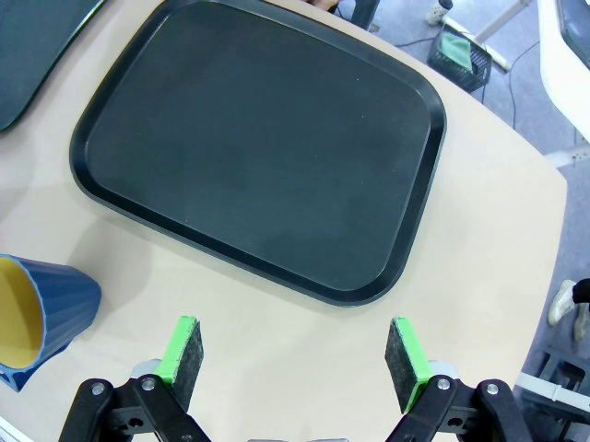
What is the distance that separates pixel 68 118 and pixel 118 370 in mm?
263

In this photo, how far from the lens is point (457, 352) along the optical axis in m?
0.334

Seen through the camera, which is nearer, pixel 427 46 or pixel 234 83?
pixel 234 83

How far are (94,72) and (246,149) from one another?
19.8 centimetres

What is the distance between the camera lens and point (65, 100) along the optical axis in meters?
0.279

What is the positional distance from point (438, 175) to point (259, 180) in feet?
0.645

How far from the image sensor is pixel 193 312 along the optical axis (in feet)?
0.950

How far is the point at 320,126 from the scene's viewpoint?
0.320 metres

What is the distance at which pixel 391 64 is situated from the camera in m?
0.337

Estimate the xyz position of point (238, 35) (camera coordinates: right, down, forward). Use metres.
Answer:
(-0.062, -0.207, 0.313)

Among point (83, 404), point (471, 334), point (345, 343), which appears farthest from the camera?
point (471, 334)

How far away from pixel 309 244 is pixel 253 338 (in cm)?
10.3

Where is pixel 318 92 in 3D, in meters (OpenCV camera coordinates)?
(0.023, -0.140, 0.323)

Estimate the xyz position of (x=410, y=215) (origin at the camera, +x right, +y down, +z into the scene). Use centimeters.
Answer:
(11.7, -1.3, 32.5)

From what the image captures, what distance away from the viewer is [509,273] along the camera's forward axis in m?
0.355

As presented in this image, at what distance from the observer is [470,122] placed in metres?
0.361

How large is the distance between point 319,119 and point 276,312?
193mm

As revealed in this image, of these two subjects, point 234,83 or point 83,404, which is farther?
point 234,83

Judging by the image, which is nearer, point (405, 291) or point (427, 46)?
point (405, 291)

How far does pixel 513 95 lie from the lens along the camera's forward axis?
1482 millimetres

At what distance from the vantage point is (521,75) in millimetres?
1515

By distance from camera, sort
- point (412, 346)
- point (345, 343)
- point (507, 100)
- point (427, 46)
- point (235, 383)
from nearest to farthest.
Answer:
point (412, 346) → point (235, 383) → point (345, 343) → point (427, 46) → point (507, 100)

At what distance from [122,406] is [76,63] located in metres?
0.367
